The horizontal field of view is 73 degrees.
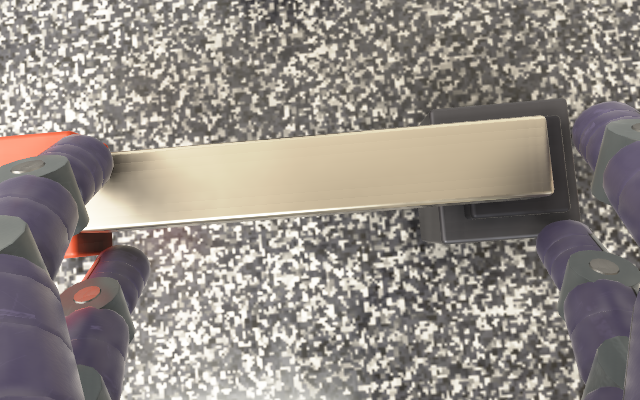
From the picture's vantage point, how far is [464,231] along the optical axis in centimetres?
18.7

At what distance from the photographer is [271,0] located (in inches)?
9.82

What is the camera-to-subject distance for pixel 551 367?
229mm

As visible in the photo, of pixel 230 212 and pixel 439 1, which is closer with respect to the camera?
pixel 230 212

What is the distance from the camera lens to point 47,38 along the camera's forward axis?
253mm

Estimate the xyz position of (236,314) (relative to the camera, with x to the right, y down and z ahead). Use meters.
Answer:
(-0.046, 0.063, 0.238)

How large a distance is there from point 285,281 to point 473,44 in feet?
0.553

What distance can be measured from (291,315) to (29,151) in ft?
0.476

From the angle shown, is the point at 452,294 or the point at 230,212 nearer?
the point at 230,212

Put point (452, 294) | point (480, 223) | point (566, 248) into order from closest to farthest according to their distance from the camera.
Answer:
point (566, 248) < point (480, 223) < point (452, 294)

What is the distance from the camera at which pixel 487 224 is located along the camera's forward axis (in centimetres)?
18.7

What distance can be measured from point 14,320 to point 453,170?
127mm

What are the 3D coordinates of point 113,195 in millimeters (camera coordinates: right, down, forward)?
(-72, -2, 152)

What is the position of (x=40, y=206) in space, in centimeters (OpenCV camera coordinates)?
(-6.4, 0.1, 9.9)

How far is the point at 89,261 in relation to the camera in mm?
244

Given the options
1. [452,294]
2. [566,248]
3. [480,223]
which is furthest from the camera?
[452,294]

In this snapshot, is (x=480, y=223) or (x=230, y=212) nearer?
(x=230, y=212)

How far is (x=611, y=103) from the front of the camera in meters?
0.135

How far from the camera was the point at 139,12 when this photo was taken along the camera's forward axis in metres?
0.252

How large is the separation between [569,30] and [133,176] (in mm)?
239

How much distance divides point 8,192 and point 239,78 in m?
0.164

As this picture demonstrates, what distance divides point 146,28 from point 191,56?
32 mm

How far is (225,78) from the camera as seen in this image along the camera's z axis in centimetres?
24.7
